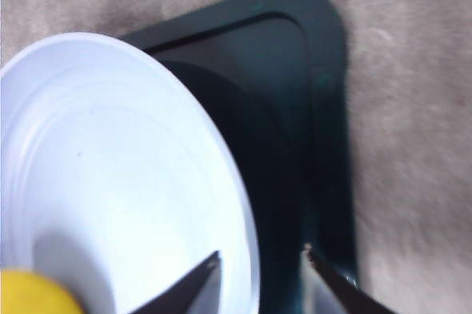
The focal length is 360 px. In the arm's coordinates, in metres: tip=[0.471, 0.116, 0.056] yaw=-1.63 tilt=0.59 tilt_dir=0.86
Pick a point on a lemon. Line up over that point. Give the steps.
Lemon: pixel (34, 301)
Going straight down, the gripper lands at: (299, 259)
Offset right in the image ≈ -0.123 m
Offset up in the image ≈ -0.028 m
Image right, in the arm's axes = (cos(yaw), sin(yaw)) = (cos(-1.63), sin(-1.63)) = (-0.059, -0.998)
Image up, in the arm's axes = (-sin(yaw), cos(yaw)) = (0.998, -0.059)
Move = offset right · image right + offset up · image up = -0.123 · (-0.059, -0.998) + (-0.028) · (0.998, -0.059) = (-0.021, 0.124) m
Goal = tip + move = (0.471, 0.116) + (-0.021, 0.124) = (0.450, 0.240) m
Distance to move = √((-0.021)² + 0.124²) = 0.126 m
Lined up already (within 0.02 m)? 0.126 ≥ 0.02, so no
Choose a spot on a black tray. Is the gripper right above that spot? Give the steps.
Black tray: pixel (262, 63)
Going straight down, the gripper lands at: (299, 259)
Offset right in the image ≈ -0.015 m
Offset up in the image ≈ 0.081 m
Image right, in the arm's axes = (cos(yaw), sin(yaw)) = (cos(-1.63), sin(-1.63)) = (-0.059, -0.998)
Image up, in the arm's axes = (-sin(yaw), cos(yaw)) = (0.998, -0.059)
Move = offset right · image right + offset up · image up = -0.015 · (-0.059, -0.998) + 0.081 · (0.998, -0.059) = (0.082, 0.010) m
Goal = tip + move = (0.471, 0.116) + (0.082, 0.010) = (0.553, 0.126) m
Distance to move = √(0.082² + 0.010²) = 0.083 m
Lined up (within 0.02 m)? 0.083 ≥ 0.02, so no
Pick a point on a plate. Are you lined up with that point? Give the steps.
Plate: pixel (123, 189)
Going straight down, the gripper lands at: (299, 259)
Offset right in the image ≈ -0.093 m
Offset up in the image ≈ 0.028 m
Image right, in the arm's axes = (cos(yaw), sin(yaw)) = (cos(-1.63), sin(-1.63)) = (-0.059, -0.998)
Image up, in the arm's axes = (-sin(yaw), cos(yaw)) = (0.998, -0.059)
Move = offset right · image right + offset up · image up = -0.093 · (-0.059, -0.998) + 0.028 · (0.998, -0.059) = (0.033, 0.091) m
Goal = tip + move = (0.471, 0.116) + (0.033, 0.091) = (0.504, 0.207) m
Distance to move = √(0.033² + 0.091²) = 0.097 m
Lined up (within 0.02 m)? 0.097 ≥ 0.02, so no
